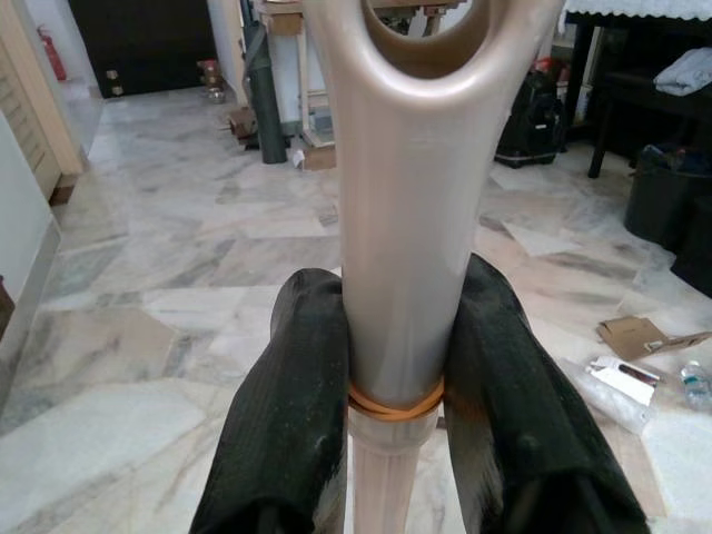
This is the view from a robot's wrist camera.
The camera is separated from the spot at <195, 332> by 1.261 m.
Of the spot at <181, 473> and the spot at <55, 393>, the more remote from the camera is the spot at <55, 393>.
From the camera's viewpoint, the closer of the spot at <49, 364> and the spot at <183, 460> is the spot at <183, 460>.
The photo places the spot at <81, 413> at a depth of 1.042 m.
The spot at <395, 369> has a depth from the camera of 0.082 m.
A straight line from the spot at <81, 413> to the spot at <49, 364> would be 0.230 m long.
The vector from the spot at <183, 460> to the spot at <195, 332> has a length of 0.402 m.
